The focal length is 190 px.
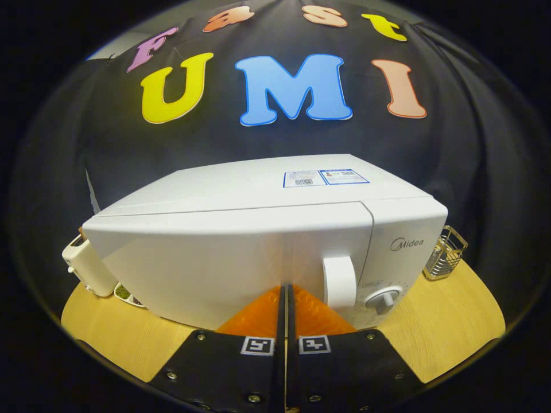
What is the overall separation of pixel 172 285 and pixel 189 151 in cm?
52.8

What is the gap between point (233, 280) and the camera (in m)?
0.141

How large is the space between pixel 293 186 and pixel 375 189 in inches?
2.96

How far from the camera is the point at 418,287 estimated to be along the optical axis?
10.28 inches

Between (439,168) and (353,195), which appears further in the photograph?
(439,168)

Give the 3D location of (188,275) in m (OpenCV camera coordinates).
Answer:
(-0.078, 0.068, 0.144)

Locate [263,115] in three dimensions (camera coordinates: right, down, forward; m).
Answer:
(-0.040, -0.316, 0.503)

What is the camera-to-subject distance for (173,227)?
0.402 ft

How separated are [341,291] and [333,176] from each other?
136 millimetres

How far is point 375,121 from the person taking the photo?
474 millimetres

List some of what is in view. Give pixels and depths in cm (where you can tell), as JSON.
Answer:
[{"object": "wire basket", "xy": [445, 252]}, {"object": "round dial", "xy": [383, 299], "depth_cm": 13.8}, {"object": "cream-coloured appliance", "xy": [85, 264]}, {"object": "white microwave", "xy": [236, 230], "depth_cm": 11.7}, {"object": "wooden table", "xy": [443, 327]}]

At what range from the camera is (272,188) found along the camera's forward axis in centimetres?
17.3

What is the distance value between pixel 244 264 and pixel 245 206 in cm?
4.9

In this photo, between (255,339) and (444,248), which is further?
(444,248)

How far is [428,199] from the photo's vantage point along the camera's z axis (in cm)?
11.8

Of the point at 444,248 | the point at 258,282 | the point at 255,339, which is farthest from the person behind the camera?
the point at 444,248

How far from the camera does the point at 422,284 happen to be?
265mm

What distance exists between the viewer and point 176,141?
539 millimetres
